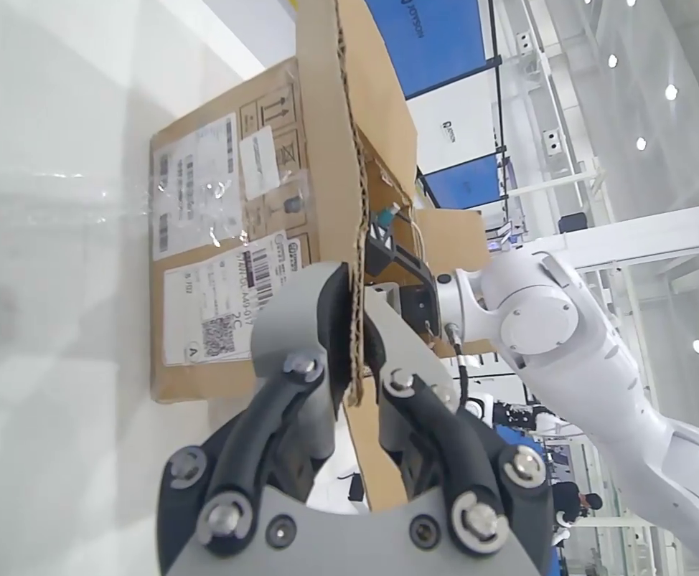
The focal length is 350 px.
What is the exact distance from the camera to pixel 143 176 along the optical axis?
0.294 metres

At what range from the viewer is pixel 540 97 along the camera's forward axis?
197.53 inches

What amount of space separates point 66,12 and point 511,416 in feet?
8.350

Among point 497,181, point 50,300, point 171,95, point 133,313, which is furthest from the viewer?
point 497,181

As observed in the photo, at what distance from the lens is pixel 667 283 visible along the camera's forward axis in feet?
16.450

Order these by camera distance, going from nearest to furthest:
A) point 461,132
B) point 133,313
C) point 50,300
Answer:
point 50,300, point 133,313, point 461,132

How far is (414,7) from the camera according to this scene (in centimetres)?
221.9

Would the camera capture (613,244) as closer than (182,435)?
No

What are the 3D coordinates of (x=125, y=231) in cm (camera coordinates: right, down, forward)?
(-18.0, -4.6, 27.2)

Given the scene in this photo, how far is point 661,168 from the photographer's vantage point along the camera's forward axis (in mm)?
4601

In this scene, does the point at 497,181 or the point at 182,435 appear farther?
the point at 497,181

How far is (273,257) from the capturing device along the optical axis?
22.0cm

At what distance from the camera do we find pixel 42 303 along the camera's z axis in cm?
21.3

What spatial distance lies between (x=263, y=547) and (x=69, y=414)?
23.4 cm

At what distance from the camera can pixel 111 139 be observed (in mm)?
274

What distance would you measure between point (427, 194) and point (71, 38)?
4.509 metres

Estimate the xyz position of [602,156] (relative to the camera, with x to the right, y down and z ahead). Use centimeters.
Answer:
(389.7, -203.2, 507.9)

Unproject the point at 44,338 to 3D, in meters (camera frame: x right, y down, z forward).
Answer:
(-0.193, 0.032, 0.211)

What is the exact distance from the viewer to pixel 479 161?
386.0 cm

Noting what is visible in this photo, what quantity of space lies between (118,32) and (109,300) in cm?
23.8

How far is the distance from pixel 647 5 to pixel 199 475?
696.8 centimetres

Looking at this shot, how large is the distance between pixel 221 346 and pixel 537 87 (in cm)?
634.1

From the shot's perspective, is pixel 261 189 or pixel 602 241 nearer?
pixel 261 189
